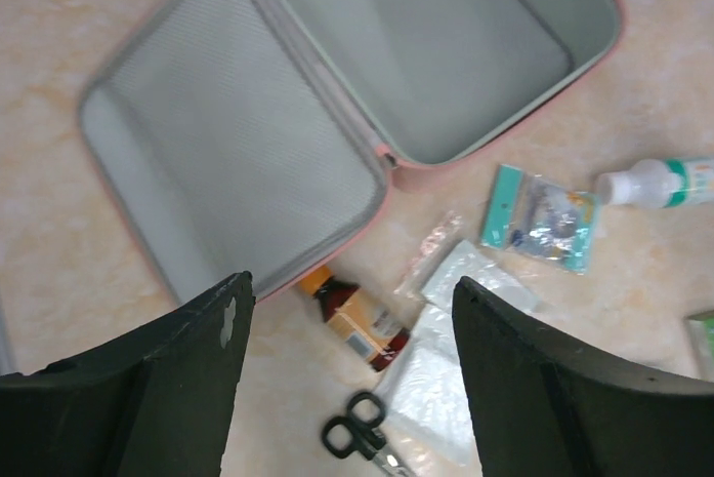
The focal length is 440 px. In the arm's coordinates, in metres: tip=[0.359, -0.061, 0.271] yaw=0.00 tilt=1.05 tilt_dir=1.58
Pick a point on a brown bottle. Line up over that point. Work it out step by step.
Brown bottle: at (358, 317)
Going straight down, the gripper lands at: (351, 303)
Error right in the picture: about 0.006 m
Error up in the picture: about -0.011 m
Picture right, in the arm's axes = (cos(yaw), sin(yaw)) = (cos(0.00), sin(0.00)) = (1.000, 0.000)
Picture up, in the arm's axes = (-sin(yaw), cos(yaw)) = (0.000, 1.000)
Move = error right * picture right + error up * picture up = 0.006 * (1.000, 0.000) + (-0.011) * (0.000, 1.000) = (0.006, -0.011) m
New position = tip + move = (0.359, -0.061) + (0.006, -0.011) = (0.365, -0.072) m
Distance to move = sqrt(0.006^2 + (-0.011)^2) = 0.013 m
Lined up already (within 0.02 m)? 0.013 < 0.02, so yes
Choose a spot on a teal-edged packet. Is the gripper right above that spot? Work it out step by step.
Teal-edged packet: at (541, 215)
Going straight down, the gripper lands at: (351, 303)
Error right in the picture: about 0.173 m
Error up in the picture: about 0.080 m
Picture right, in the arm's axes = (cos(yaw), sin(yaw)) = (cos(0.00), sin(0.00)) = (1.000, 0.000)
Picture up, in the arm's axes = (-sin(yaw), cos(yaw)) = (0.000, 1.000)
Move = error right * picture right + error up * picture up = 0.173 * (1.000, 0.000) + 0.080 * (0.000, 1.000) = (0.173, 0.080) m
New position = tip + move = (0.359, -0.061) + (0.173, 0.080) = (0.532, 0.019) m
Distance to move = sqrt(0.173^2 + 0.080^2) = 0.191 m
Lined up (within 0.02 m)? 0.191 >= 0.02, so no
